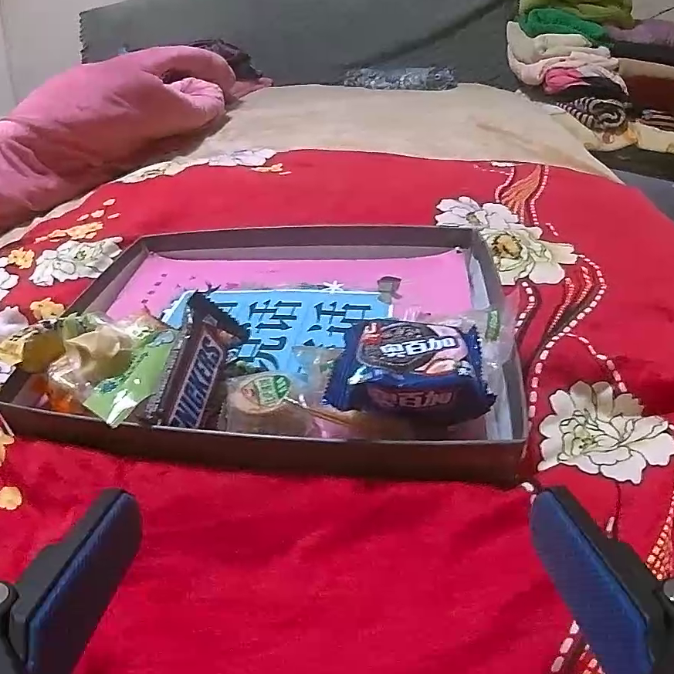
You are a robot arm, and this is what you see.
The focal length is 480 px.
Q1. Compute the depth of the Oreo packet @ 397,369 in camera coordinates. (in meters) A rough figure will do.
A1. It's roughly 0.20 m from the lens.

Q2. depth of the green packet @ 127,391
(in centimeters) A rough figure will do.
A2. I'd estimate 23 cm.

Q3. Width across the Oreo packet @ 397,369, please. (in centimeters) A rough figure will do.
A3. roughly 6 cm

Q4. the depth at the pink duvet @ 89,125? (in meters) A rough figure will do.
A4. Somewhere near 0.69 m.

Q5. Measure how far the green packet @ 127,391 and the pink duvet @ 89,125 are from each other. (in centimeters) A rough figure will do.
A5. Roughly 71 cm in a straight line.

